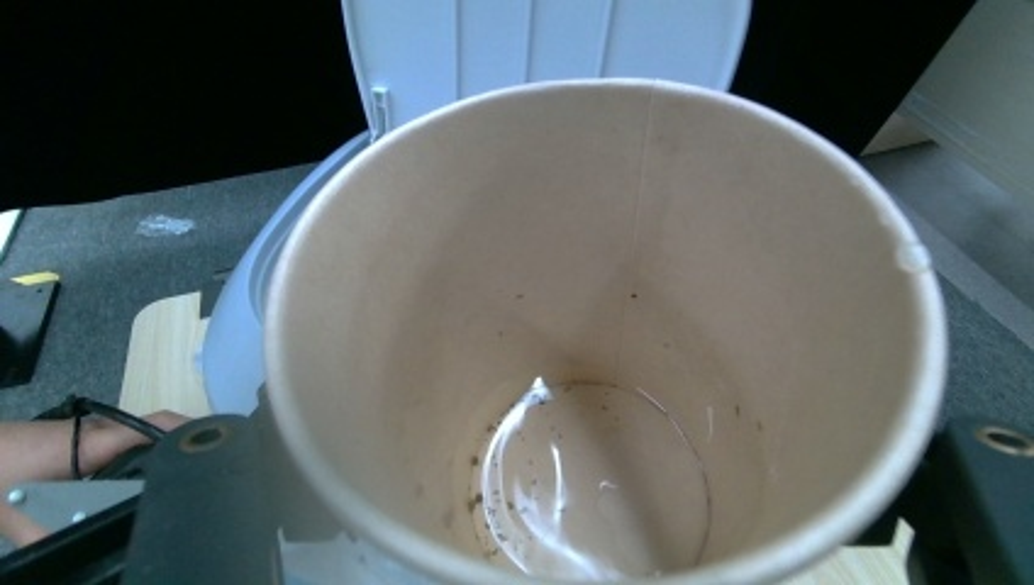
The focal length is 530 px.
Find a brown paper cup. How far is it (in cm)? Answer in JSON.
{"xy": [603, 354], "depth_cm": 16.9}
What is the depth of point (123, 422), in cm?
30.4
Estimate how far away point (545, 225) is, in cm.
13.6
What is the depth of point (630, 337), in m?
0.164
